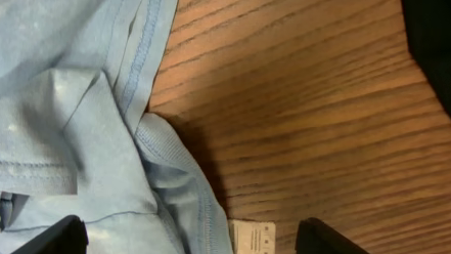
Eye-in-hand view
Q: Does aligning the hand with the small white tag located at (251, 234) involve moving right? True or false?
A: true
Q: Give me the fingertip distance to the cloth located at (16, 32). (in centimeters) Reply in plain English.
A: The cloth located at (16, 32) is located 13.8 centimeters from the end effector's fingertips.
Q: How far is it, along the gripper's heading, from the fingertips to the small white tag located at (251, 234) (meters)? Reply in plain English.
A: Measured along the approach axis, the fingertips are short of the small white tag located at (251, 234) by 0.084 meters.
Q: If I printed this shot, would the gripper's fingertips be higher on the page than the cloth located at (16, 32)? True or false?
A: False.
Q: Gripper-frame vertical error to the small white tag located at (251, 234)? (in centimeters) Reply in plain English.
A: The up/down offset of the small white tag located at (251, 234) from the tool axis, in the gripper frame, is 8.1 centimeters down.
